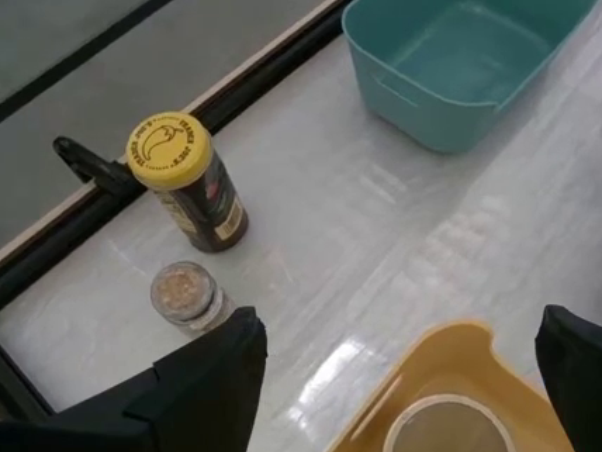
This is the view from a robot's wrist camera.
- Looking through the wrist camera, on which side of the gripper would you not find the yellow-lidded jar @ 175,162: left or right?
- Right
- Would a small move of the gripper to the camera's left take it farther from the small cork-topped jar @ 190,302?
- No
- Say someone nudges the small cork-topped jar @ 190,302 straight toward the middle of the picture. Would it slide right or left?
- Right
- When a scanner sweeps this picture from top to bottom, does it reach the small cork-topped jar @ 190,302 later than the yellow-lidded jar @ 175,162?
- Yes
